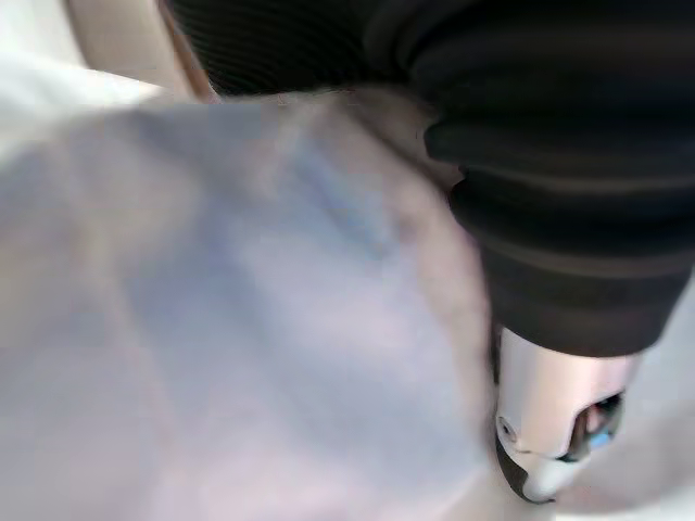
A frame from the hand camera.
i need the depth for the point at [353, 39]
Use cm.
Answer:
~10.2 centimeters
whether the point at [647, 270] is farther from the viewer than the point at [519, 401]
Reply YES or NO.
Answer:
NO
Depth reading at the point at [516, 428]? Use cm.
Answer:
~10.1 centimeters
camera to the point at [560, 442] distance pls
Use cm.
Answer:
~9.8 centimeters
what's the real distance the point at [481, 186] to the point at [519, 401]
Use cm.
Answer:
~6.1 centimeters
